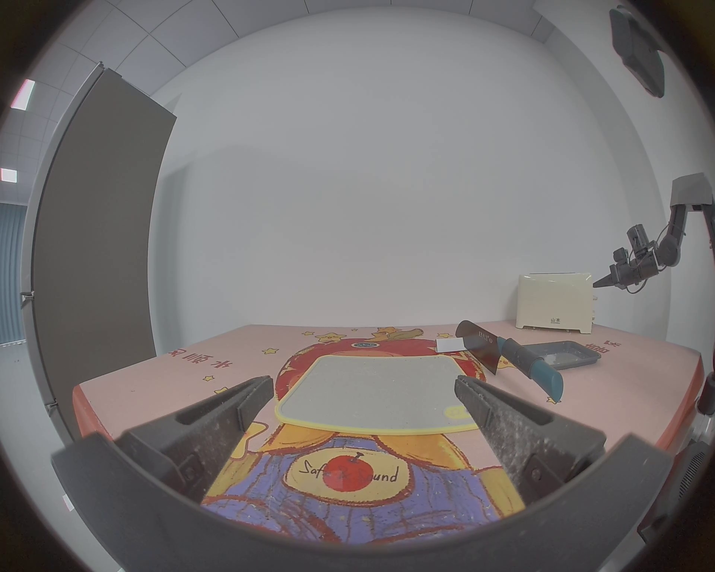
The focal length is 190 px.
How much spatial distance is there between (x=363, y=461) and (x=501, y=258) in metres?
0.703

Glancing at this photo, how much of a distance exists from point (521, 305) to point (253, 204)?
37.37 inches

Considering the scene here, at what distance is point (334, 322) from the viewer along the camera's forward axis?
623 millimetres

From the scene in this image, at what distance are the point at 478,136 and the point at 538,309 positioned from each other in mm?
659

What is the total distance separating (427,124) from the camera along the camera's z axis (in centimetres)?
57.0

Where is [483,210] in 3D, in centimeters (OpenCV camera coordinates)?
(41.9, -26.6, 58.2)

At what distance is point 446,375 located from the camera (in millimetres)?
272

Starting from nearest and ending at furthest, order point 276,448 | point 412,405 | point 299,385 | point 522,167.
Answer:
1. point 276,448
2. point 412,405
3. point 299,385
4. point 522,167

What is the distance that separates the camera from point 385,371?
0.306 m

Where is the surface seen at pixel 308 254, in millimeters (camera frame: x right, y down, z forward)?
(-182, -110, 621)

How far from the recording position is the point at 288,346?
43.6 centimetres

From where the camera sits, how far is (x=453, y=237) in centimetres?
59.2

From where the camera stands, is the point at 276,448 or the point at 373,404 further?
the point at 373,404

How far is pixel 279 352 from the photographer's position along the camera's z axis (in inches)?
15.39

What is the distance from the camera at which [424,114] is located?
56.8 centimetres

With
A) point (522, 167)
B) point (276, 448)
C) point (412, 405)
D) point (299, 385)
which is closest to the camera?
point (276, 448)

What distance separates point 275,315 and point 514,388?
67.1 cm

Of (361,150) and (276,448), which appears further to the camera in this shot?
(361,150)

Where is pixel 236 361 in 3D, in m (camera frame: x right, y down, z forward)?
(-0.255, 0.148, 0.331)

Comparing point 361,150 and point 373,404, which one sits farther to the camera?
point 361,150

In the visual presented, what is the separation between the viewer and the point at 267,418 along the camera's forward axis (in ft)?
0.597

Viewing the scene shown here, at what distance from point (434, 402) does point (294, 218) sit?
64.5cm
